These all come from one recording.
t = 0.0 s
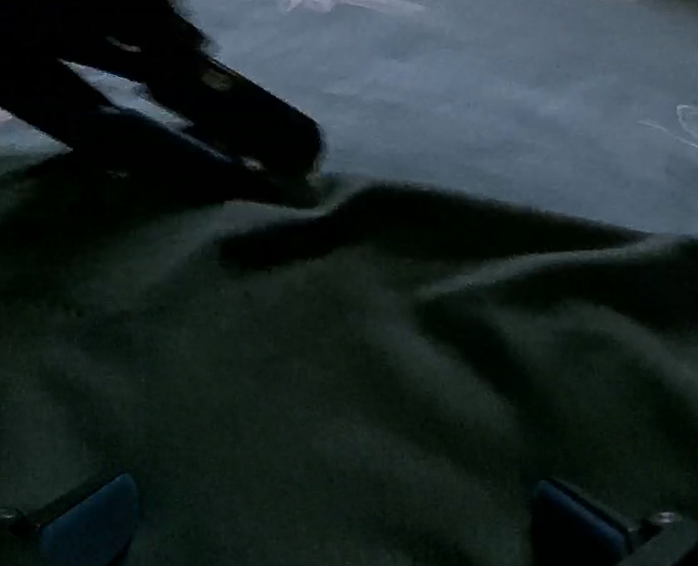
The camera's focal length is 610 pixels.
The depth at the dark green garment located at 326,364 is 17.3 cm.
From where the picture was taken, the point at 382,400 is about 16.4 cm away.
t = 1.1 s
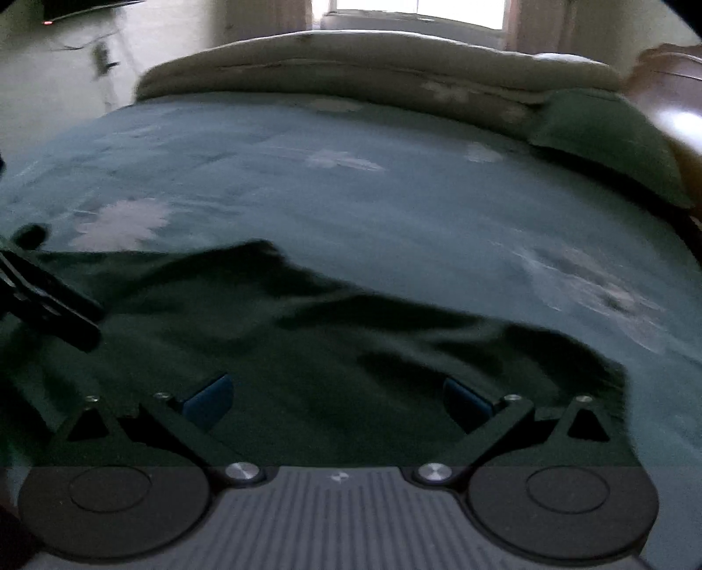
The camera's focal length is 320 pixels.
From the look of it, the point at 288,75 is 84.3 cm from the camera.
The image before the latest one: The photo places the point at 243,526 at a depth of 13.7 cm.
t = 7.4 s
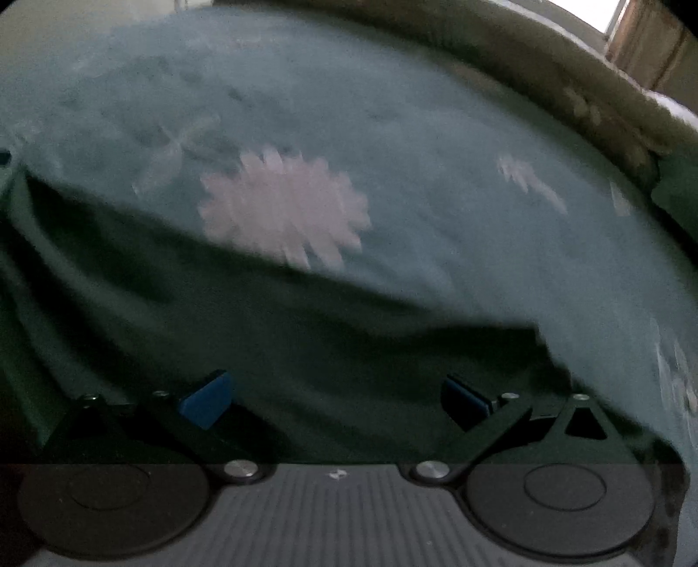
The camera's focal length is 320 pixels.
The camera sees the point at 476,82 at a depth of 54.7 cm.
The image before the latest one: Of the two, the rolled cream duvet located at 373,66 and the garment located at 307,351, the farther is the rolled cream duvet.
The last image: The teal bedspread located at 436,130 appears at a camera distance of 37.4 cm.
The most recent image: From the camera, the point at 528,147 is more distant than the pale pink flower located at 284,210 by 15.7 cm.
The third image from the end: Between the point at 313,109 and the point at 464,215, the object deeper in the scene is the point at 313,109.
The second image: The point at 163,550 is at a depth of 3.3 cm.
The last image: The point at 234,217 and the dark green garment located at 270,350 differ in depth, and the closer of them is the dark green garment located at 270,350.
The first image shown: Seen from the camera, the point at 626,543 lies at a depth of 8.8 cm.
